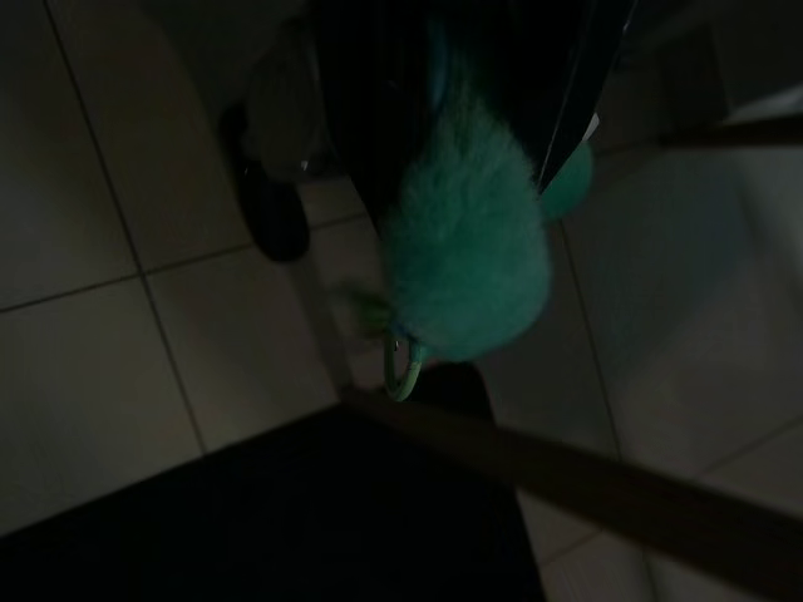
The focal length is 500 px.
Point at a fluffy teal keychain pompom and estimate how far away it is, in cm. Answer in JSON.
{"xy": [467, 257], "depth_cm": 7.4}
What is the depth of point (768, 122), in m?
0.682
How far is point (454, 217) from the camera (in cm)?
7.2
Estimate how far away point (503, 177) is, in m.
0.070
